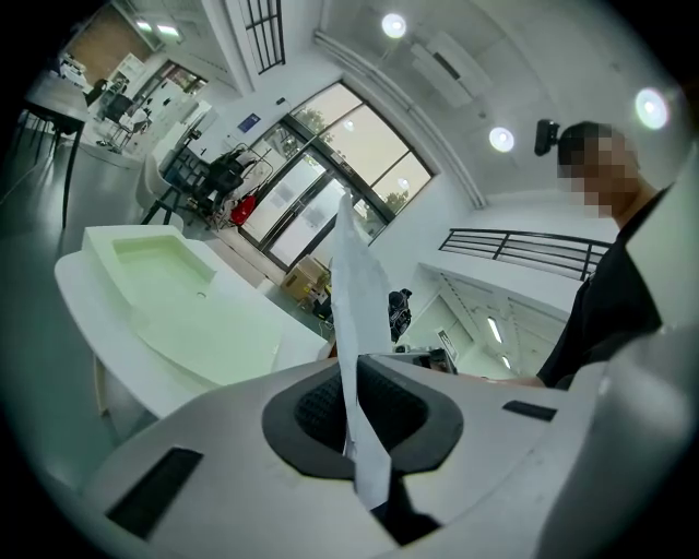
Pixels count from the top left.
1. Give the depth of pixel (447,299) relative to the camera. I need it in m. Roughly is fine. Reply in plain English.
The range from the camera to pixel (447,299) is 4.4 m.
2. What depth does the camera see pixel (331,178) at (m)? Roughly is fine. Reply in plain English.
Relative to the camera, pixel (331,178) sits at a depth of 3.2 m.
3. Work out how far pixel (500,278) is from the camera's viewpoint. I need it in m. Roughly is fine. Reply in plain English.
Pixel (500,278) lies at roughly 2.0 m from the camera.
4. How far is pixel (258,361) from where the picture was taken (m)? Roughly is fine. Reply in plain English.
Pixel (258,361) appears at a camera distance of 0.4 m.
5. I'm trying to tell which is farther from the camera, pixel (394,260) or pixel (321,181). Reply in plain English.
Between pixel (394,260) and pixel (321,181), the more distant from the lens is pixel (394,260).
6. the depth at pixel (500,241) (m)? Roughly is fine. Reply in plain English.
The camera sees pixel (500,241) at a depth of 2.5 m.
7. what's the real distance pixel (500,241) to pixel (331,178)
I need it in m. Roughly is fine. Reply in plain English.
From pixel (500,241) to pixel (331,178) it is 3.6 m.
